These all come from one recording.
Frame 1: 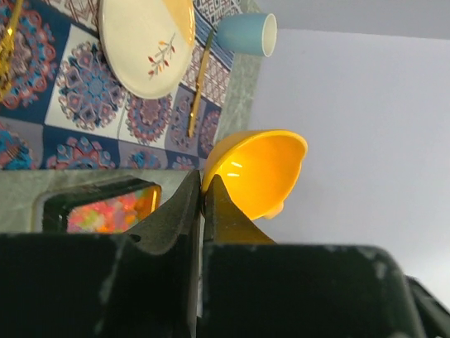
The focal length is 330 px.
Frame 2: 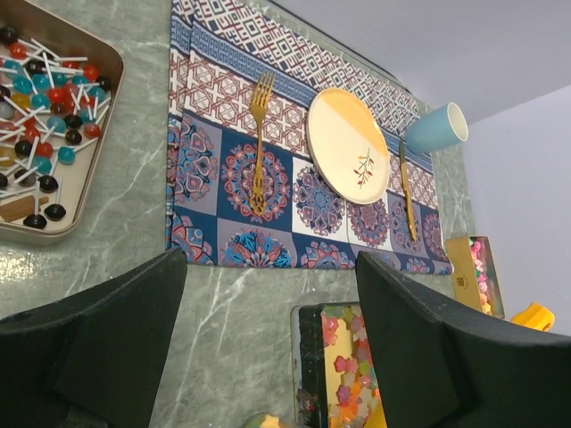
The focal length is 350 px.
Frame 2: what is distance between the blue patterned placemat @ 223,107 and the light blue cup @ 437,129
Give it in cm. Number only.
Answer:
44.7
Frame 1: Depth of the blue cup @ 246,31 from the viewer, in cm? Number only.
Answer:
61.8
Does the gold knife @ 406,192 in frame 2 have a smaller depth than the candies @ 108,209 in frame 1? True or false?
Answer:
false
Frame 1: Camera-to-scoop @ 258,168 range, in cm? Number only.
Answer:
17.7
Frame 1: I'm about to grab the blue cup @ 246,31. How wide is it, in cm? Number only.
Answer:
7.6
